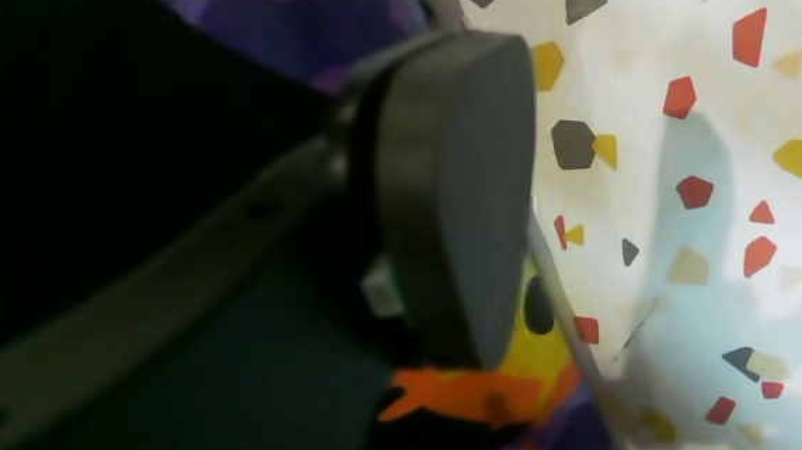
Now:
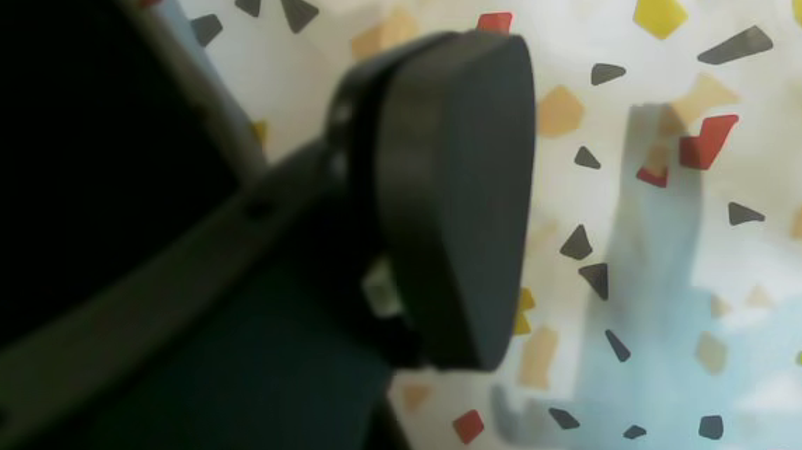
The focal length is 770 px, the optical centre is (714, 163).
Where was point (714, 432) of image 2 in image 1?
out of view
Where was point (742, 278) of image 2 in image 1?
out of view
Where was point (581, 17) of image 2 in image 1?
out of view
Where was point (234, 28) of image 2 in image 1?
out of view
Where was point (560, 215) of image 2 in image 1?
out of view
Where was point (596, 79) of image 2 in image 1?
out of view
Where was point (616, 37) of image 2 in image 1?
out of view
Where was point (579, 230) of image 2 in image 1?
out of view
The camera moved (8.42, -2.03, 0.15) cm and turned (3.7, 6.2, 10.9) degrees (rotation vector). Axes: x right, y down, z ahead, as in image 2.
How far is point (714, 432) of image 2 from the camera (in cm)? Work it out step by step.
Same point in image 1: out of view, so can't triangulate
Depth ≈ 19.6 cm
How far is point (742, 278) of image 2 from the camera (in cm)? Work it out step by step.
Same point in image 1: out of view, so can't triangulate
Depth ≈ 18.8 cm
